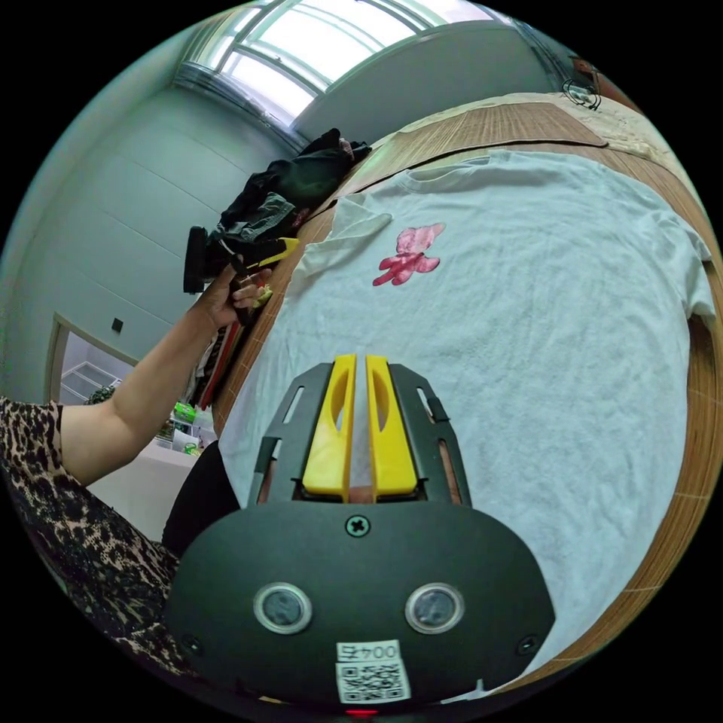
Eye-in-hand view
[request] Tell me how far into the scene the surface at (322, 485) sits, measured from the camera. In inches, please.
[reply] 2.4in
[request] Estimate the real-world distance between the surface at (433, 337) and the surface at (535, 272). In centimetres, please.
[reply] 12.5cm
